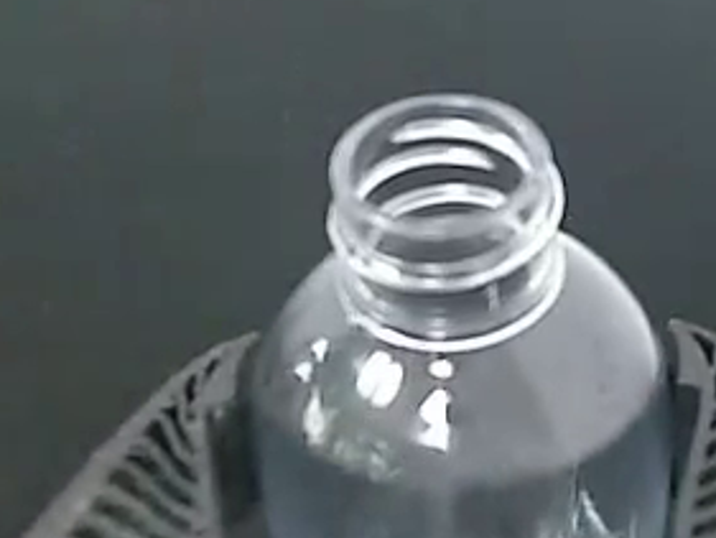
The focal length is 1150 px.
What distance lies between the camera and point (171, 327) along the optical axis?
10.29 inches

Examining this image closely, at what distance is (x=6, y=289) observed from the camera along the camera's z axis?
0.27 meters

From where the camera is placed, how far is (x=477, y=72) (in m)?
0.33

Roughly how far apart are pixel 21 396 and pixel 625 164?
0.504ft

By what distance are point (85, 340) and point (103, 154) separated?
0.06 meters

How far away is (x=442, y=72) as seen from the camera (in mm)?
330

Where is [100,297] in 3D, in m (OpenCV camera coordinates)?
(-0.056, 0.006, 0.269)

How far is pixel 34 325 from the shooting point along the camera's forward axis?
26.3cm

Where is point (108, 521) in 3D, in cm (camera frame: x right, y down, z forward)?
(-2.1, 2.1, 10.6)

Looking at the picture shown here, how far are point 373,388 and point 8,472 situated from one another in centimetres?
14.2

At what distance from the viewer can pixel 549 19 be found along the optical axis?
0.35 metres

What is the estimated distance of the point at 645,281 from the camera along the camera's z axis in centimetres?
26.7

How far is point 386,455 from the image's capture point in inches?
4.45

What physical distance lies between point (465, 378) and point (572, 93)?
22.2 centimetres

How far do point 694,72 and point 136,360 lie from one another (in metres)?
0.18

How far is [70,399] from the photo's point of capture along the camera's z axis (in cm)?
24.9

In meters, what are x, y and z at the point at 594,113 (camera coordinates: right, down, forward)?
(0.065, -0.043, 0.314)
